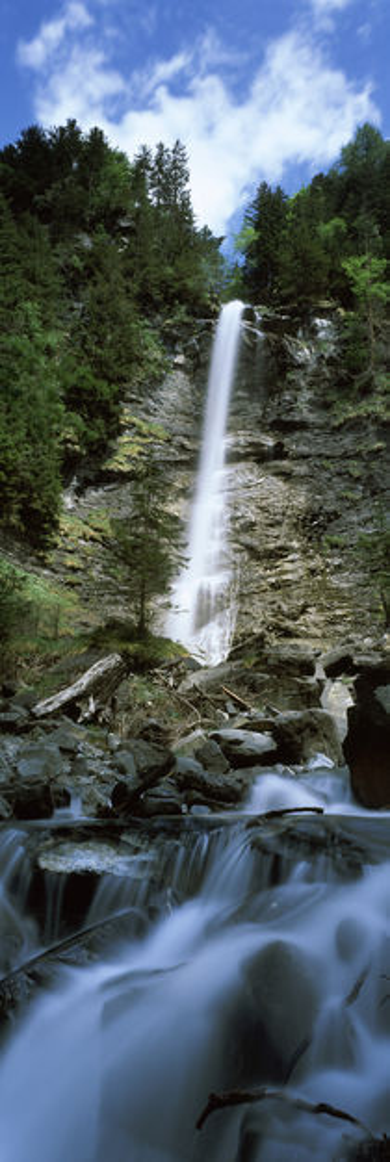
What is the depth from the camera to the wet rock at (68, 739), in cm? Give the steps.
Edges: (48, 738), (84, 738)
True size parallel to the image plane ≈ 35.7 cm
Size in the image = 84 − 48 = 36 px
Focal length ≈ 540 px
Distance = focal length × true size ÷ size in the image = 540 × 35.7 ÷ 36 = 535.5 cm
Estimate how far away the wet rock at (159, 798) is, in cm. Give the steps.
Edges: (139, 805), (184, 805)
True size parallel to the image plane ≈ 31.8 cm
Size in the image = 184 − 139 = 45 px
Distance = focal length × true size ÷ size in the image = 540 × 31.8 ÷ 45 = 381.6 cm
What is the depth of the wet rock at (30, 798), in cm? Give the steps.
Edges: (11, 805), (54, 805)
True size parallel to the image plane ≈ 29.4 cm
Size in the image = 54 − 11 = 43 px
Distance = focal length × true size ÷ size in the image = 540 × 29.4 ÷ 43 = 369.2 cm
